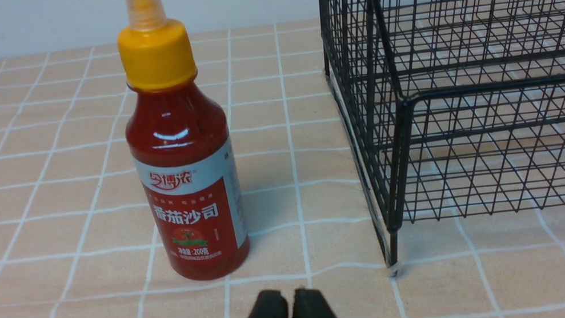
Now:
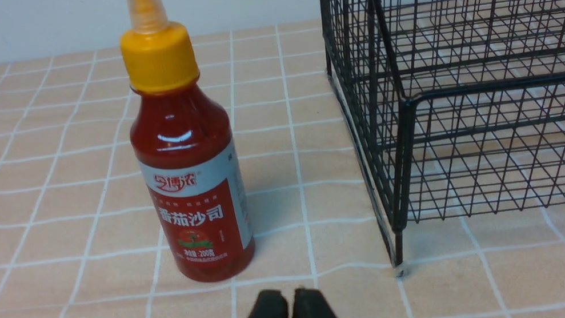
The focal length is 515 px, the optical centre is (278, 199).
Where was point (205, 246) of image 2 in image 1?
[200, 244]
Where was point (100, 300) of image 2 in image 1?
[93, 297]
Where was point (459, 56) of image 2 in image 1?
[457, 58]
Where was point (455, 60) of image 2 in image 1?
[452, 61]
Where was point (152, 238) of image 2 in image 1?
[146, 235]
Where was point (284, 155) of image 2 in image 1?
[280, 154]
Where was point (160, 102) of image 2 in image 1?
[157, 100]
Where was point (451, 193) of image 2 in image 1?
[447, 193]
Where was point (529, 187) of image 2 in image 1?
[524, 188]
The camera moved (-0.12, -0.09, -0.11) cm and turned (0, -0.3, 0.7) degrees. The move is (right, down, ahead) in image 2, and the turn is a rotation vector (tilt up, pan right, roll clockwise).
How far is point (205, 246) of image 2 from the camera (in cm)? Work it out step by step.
Match in image 1: (200, 244)
Lens distortion: small
With the camera's turn undone = (200, 244) rotated by (0, 0.3, -0.7) degrees = (203, 245)
Disparity in x = 203 - 205 = -2 px, too small to triangulate
Depth ≈ 28.5 cm
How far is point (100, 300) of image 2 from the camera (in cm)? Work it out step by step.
Match in image 1: (93, 297)
Lens distortion: small
With the camera's turn undone = (93, 297) rotated by (0, 0.3, -0.7) degrees = (97, 299)
Disparity in x = 97 - 100 = -3 px, too small to triangulate
Depth ≈ 30.4 cm
